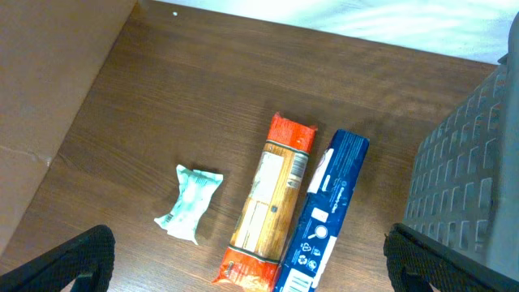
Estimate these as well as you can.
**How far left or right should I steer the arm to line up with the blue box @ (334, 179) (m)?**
0.110 meters right

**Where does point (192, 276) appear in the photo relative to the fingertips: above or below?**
below

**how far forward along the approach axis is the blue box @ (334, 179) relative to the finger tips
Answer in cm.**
approximately 25.8 centimeters

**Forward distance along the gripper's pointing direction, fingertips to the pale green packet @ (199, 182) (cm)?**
approximately 30.5 centimeters

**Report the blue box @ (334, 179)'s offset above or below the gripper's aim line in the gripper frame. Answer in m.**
0.144 meters down

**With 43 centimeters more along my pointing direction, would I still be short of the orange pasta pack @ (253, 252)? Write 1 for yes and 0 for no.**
0

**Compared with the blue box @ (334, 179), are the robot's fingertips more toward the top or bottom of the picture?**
bottom

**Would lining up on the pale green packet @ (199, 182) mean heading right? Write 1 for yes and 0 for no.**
0

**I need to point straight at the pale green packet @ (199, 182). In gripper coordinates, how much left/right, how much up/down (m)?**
0.104 meters left, 0.182 meters down

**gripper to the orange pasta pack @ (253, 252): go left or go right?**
left

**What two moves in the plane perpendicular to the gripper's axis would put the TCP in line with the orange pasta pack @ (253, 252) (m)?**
0.010 meters left, 0.253 meters down

